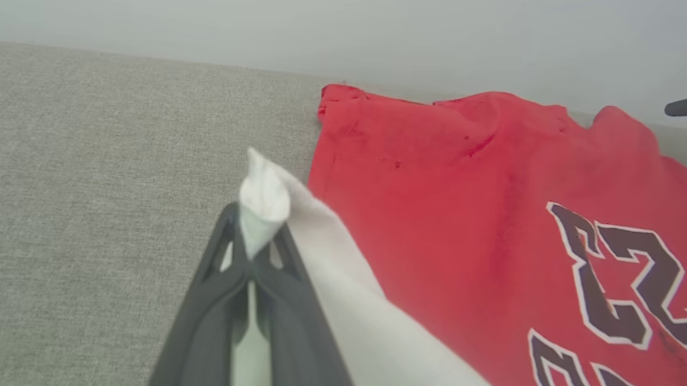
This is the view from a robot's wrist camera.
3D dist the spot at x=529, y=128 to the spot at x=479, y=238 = 13.4 centimeters
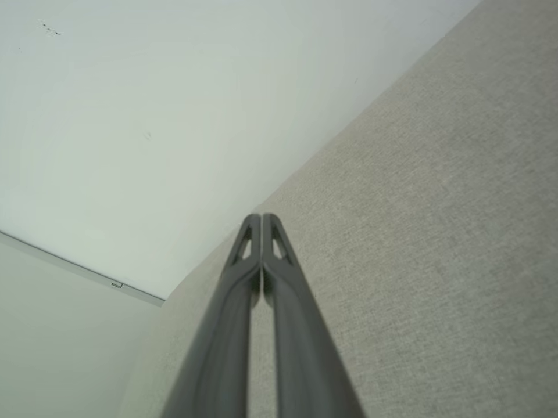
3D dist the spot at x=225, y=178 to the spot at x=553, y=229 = 64.1 centimeters
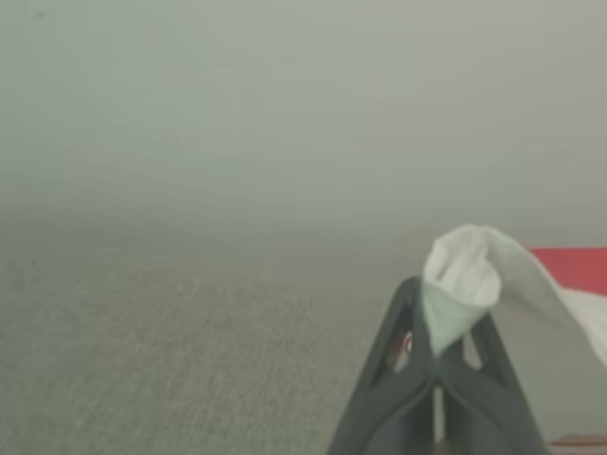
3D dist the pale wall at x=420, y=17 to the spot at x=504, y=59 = 6.3 centimeters
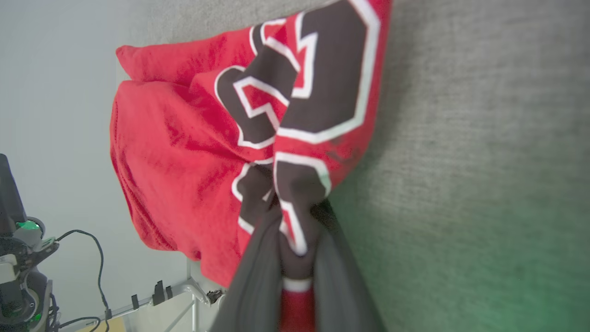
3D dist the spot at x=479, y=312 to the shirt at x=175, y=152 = 15.5 centimeters
